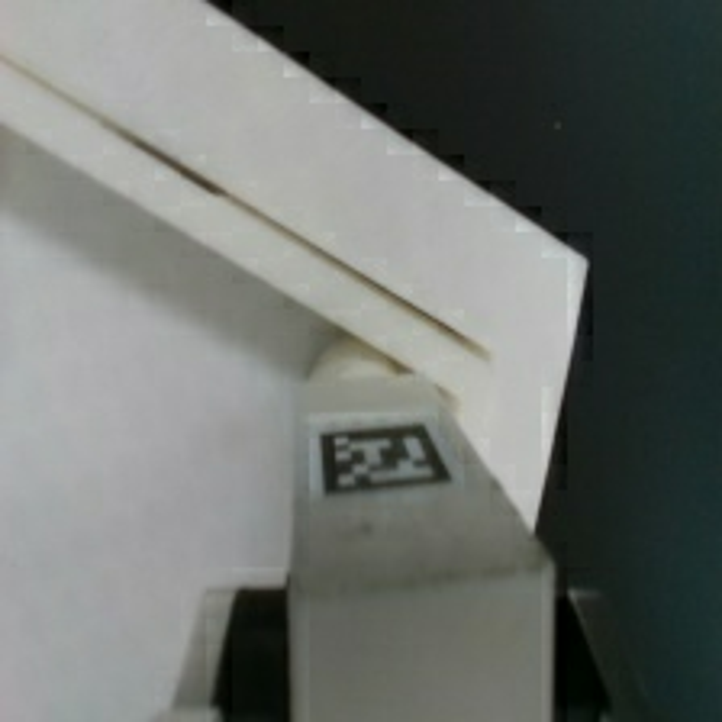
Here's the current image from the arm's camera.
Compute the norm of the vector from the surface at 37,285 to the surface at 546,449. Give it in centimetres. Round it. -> 13 cm.
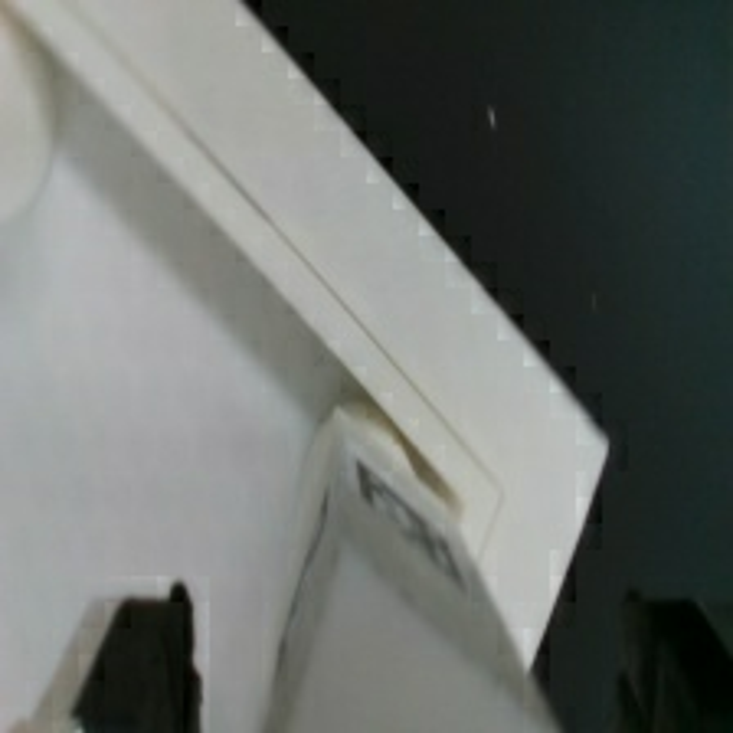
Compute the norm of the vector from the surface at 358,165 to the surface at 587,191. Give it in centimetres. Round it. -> 8 cm.
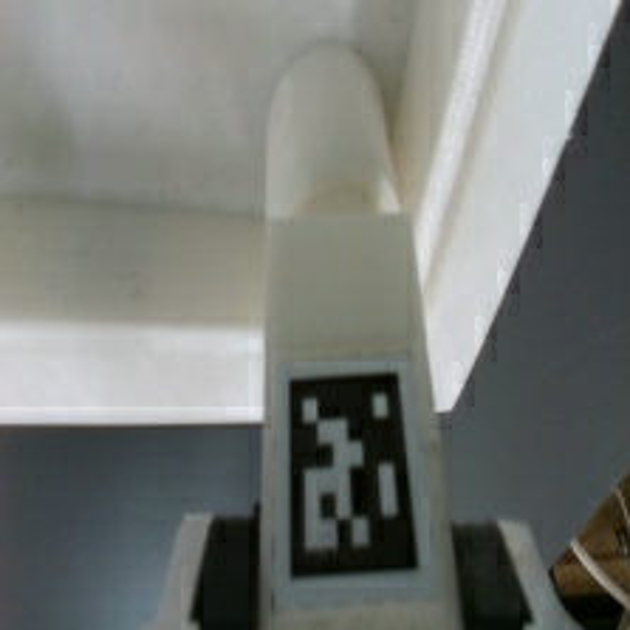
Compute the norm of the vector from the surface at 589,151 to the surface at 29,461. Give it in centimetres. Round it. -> 23 cm.
